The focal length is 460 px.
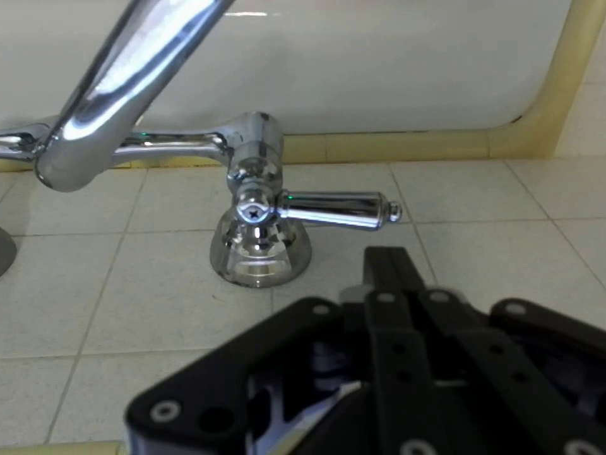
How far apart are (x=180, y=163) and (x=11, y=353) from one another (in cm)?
21.4

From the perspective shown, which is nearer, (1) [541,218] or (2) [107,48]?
(2) [107,48]

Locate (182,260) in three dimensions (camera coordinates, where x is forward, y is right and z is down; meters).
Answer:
(0.323, -0.085, 0.023)

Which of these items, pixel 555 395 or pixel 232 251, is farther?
pixel 232 251

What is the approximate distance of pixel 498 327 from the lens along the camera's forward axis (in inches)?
4.47

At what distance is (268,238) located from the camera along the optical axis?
301mm

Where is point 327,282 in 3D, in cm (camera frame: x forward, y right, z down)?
(31.1, 1.7, 3.7)

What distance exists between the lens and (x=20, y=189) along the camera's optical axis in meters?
0.39

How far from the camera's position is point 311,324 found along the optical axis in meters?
0.11

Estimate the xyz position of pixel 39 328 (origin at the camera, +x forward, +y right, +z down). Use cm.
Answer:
(27.4, -15.7, 6.0)

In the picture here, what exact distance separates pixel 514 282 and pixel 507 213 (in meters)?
0.08

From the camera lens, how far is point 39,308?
0.29m

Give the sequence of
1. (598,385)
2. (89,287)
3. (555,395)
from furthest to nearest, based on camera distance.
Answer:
(89,287), (598,385), (555,395)

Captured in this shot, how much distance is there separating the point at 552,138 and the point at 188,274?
1.127ft

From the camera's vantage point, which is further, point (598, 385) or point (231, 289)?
point (231, 289)

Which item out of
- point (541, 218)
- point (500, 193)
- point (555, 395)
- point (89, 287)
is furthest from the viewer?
point (500, 193)

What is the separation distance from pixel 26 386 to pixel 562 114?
0.45 metres

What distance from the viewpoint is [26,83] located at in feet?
1.31

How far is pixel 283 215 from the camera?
0.22 metres

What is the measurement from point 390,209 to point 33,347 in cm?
21.5

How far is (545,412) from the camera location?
0.252ft

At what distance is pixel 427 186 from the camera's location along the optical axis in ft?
1.31

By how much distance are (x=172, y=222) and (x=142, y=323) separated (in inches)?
3.92
